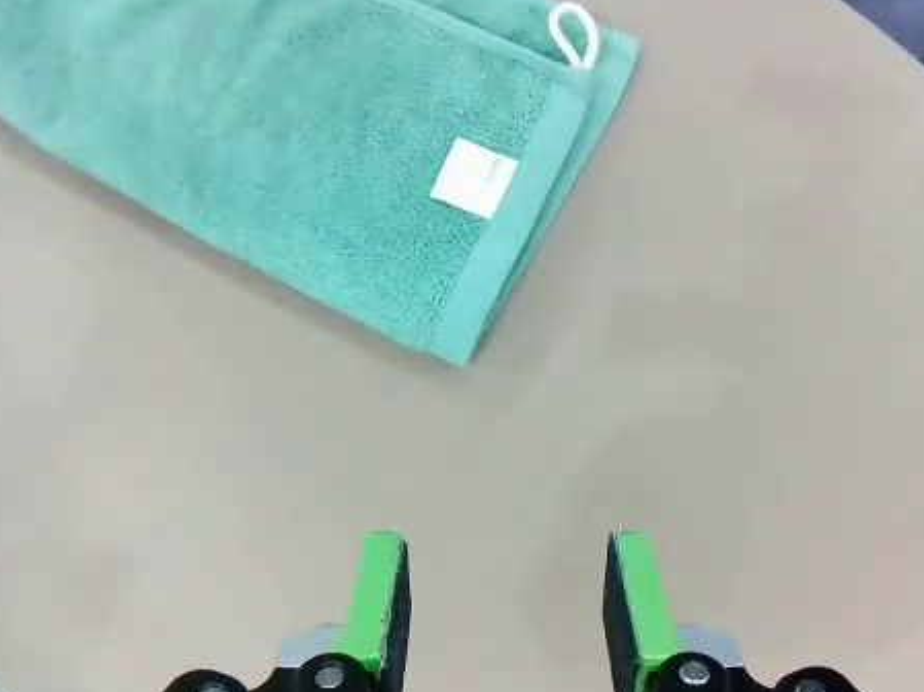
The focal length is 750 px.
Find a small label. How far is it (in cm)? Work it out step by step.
Location: (478, 180)
Edges: (442, 166), (505, 191)
Span in the image = √((505 - 442)² + (191 - 166)²) = 68 px
Real span ≈ 3.2 cm
Depth = focal length × real span / span in the image = 750 × 3.2 / 68 = 35.3 cm
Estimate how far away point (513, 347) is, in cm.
35.2
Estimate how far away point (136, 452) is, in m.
0.356
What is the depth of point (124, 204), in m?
0.347
